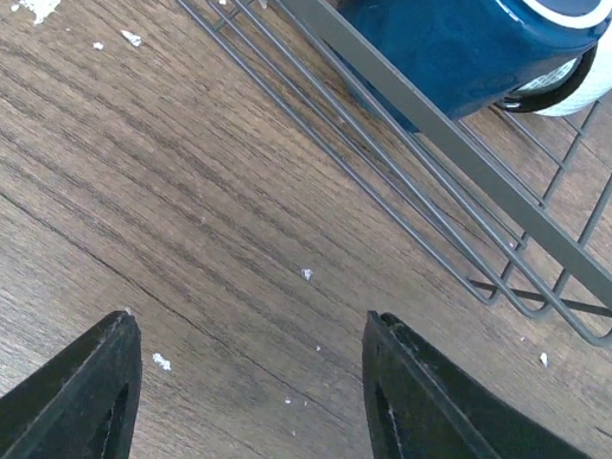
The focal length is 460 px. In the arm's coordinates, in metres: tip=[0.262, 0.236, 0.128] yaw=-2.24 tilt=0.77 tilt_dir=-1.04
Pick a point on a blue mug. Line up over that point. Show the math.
Blue mug: pixel (485, 7)
Where the gripper would land: (166, 320)
Offset right in the picture ≈ 0.091 m
Offset up in the picture ≈ 0.108 m
Picture right, in the arm's axes = (cos(yaw), sin(yaw)) = (cos(-2.24), sin(-2.24)) = (-0.620, -0.784)
Picture up, in the arm's axes = (-sin(yaw), cos(yaw)) = (0.784, -0.620)
Move = offset right × picture right + offset up × picture up = 0.091 × (-0.620, -0.784) + 0.108 × (0.784, -0.620) = (0.028, -0.138) m
Goal = tip + move = (0.262, 0.236) + (0.028, -0.138) = (0.290, 0.098) m
Length of the move = √(0.028² + (-0.138)²) = 0.141 m
Lined up before the move (within 0.02 m)? 0.141 ≥ 0.02, so no
